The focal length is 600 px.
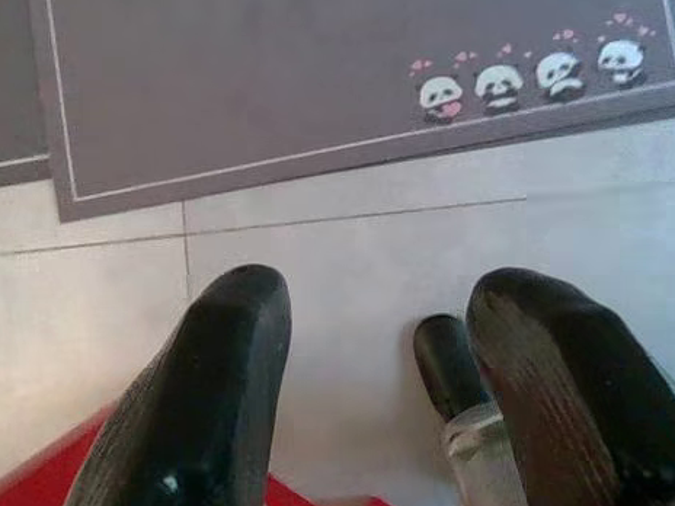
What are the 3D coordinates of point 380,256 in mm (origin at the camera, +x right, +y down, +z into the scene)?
(47, 4, 653)

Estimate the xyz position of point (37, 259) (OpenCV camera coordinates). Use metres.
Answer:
(-0.372, 0.008, 0.729)

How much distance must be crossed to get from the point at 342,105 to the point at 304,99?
44mm

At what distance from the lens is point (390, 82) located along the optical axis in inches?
25.38

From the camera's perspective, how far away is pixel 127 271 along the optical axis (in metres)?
0.707

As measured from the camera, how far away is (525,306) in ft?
0.272

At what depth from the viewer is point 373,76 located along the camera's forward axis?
648mm

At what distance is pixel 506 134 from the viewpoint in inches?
24.71

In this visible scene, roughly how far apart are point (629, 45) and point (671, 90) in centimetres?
6.4

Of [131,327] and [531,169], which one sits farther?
[131,327]

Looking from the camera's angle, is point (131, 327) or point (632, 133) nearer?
point (632, 133)

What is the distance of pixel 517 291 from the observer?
0.088 metres

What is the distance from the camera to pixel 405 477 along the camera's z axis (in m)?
0.645

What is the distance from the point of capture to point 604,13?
24.05 inches

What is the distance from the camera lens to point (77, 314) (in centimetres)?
71.9

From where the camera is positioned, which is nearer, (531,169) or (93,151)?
(531,169)

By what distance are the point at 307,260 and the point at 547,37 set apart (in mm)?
354

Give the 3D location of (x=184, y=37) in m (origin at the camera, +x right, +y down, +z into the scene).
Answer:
(-0.179, -0.253, 0.687)

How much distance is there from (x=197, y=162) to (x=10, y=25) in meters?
0.302

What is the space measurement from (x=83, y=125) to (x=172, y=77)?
127 millimetres

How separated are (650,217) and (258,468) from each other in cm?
64.3
